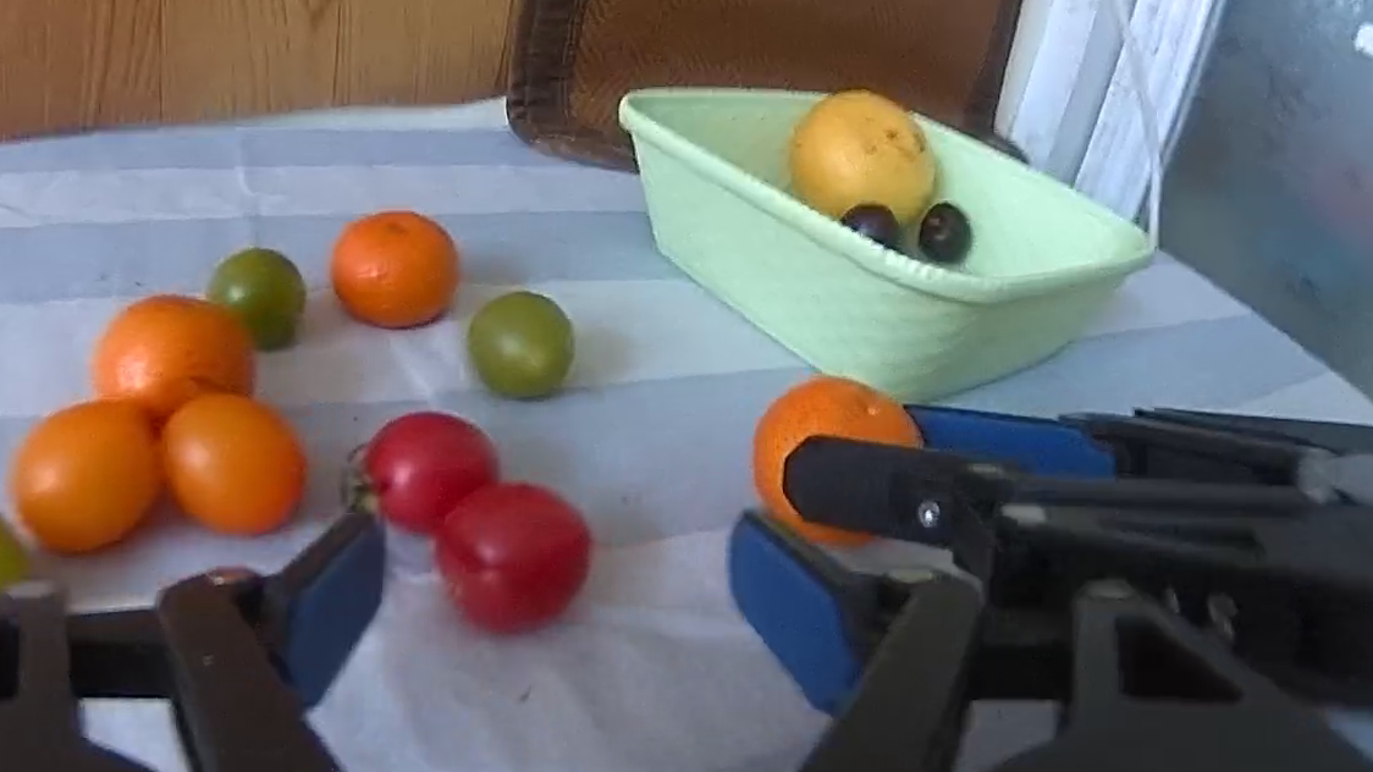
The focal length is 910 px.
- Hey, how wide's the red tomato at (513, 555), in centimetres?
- Just about 3.0 cm.
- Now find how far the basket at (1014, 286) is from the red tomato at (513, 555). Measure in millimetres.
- Best guess: 160 mm.
